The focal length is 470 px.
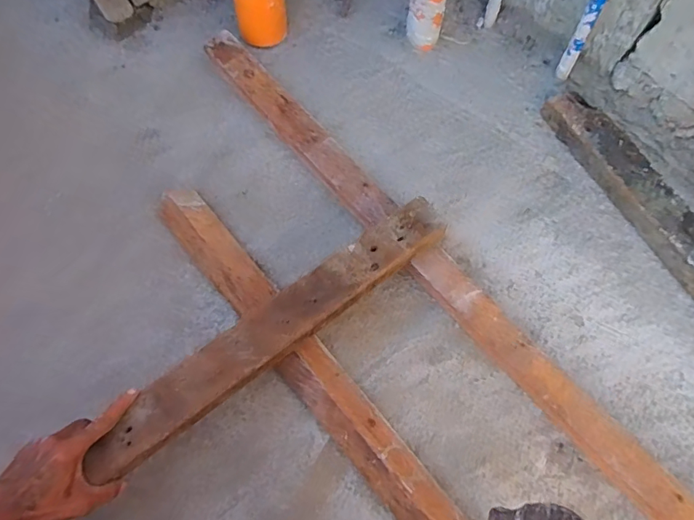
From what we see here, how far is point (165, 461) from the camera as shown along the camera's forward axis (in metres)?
0.63

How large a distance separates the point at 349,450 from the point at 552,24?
745 millimetres

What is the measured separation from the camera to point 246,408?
647 millimetres

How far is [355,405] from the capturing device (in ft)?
1.96

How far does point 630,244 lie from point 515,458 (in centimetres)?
36.9

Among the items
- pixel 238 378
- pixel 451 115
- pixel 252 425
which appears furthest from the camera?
pixel 451 115

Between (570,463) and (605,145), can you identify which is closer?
(570,463)

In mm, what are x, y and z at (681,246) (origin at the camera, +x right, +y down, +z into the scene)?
(480, -19, 648)

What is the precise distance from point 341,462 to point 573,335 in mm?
369

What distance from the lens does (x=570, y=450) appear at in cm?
60.0

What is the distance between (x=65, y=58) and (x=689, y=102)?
105.8cm

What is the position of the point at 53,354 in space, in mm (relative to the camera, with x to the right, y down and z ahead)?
(-424, 138, 701)

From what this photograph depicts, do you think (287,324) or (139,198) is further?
(139,198)

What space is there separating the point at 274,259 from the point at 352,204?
147 millimetres

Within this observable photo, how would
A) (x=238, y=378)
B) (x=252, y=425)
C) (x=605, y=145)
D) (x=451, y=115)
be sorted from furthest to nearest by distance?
(x=451, y=115) → (x=605, y=145) → (x=252, y=425) → (x=238, y=378)

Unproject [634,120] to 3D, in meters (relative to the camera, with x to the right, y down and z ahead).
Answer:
(0.474, -0.230, 0.749)

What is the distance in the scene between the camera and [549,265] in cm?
69.7

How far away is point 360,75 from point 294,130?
7.40 inches

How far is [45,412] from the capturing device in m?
0.66

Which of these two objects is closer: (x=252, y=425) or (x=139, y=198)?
(x=252, y=425)

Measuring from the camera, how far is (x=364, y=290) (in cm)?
60.8

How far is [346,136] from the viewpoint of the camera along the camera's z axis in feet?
2.60

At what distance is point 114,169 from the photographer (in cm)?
79.3
